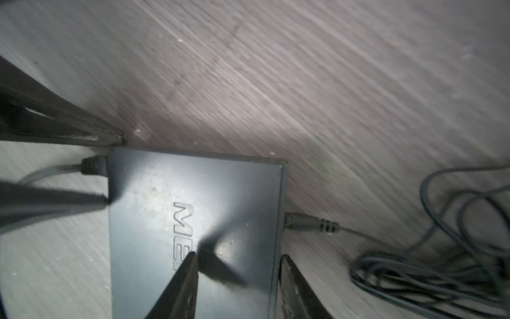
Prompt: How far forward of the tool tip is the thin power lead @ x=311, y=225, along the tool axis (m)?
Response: The thin power lead @ x=311, y=225 lies ahead of the gripper tips, along the gripper axis, by 0.008 m.

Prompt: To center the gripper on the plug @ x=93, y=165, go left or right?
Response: Compared with the jaws, the plug @ x=93, y=165 is off to the left.

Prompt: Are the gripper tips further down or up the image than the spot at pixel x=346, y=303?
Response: The gripper tips are further up in the image.

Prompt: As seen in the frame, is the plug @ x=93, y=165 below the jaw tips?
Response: No.

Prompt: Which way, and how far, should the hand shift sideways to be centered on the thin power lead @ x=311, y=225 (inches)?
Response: The TCP must translate sideways to align with the thin power lead @ x=311, y=225, by 1.4 in to the right.

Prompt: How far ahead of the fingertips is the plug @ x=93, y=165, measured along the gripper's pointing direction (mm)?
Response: Ignoring sideways offset, the plug @ x=93, y=165 is ahead of the fingertips along the gripper's axis by 39 mm.

